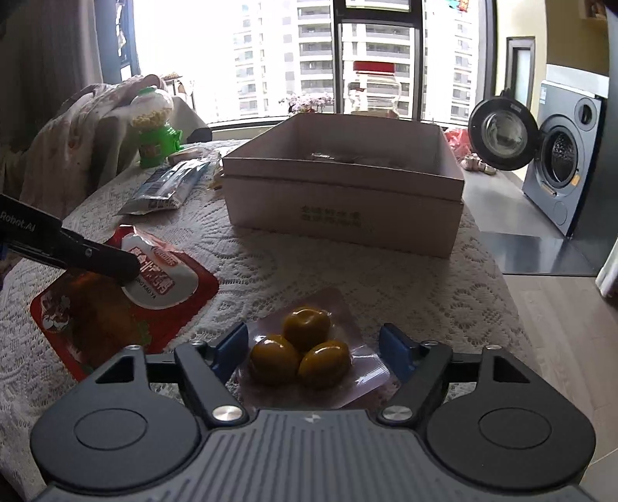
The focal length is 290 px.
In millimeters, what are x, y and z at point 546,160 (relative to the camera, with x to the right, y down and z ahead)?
(1425, -611, 1230)

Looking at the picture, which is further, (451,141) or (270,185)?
(451,141)

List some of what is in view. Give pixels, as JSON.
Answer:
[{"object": "washing machine", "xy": [564, 170]}]

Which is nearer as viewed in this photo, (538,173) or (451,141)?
(538,173)

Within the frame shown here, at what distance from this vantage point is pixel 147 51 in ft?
6.347

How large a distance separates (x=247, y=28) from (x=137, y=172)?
2.386m

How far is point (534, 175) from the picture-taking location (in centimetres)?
136.0

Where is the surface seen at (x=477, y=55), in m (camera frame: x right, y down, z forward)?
(1.426, -1.768, 1.681)

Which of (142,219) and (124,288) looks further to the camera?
(142,219)

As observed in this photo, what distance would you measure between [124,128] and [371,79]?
451 mm

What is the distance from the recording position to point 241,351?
0.384 feet

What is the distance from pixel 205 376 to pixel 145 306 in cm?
11.3

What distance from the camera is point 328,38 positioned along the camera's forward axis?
1873 mm

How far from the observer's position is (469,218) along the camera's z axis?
26.2 centimetres

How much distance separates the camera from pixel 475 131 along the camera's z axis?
1477 mm

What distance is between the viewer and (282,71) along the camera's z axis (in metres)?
2.112

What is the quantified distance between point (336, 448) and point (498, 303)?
0.179 m

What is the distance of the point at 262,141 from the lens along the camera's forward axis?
28.2 centimetres
